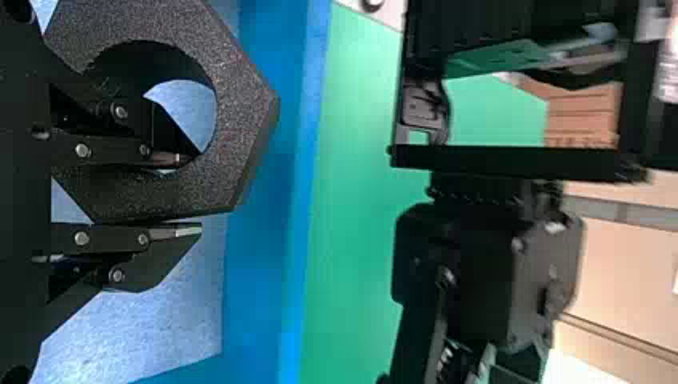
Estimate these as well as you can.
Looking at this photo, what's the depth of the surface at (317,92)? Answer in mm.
240 mm

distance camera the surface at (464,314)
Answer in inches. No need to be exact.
5 in

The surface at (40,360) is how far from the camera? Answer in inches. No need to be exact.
9 in

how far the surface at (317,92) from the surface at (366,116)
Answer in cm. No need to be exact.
19 cm

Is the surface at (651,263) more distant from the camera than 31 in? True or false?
true

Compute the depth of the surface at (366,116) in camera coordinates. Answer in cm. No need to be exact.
42 cm

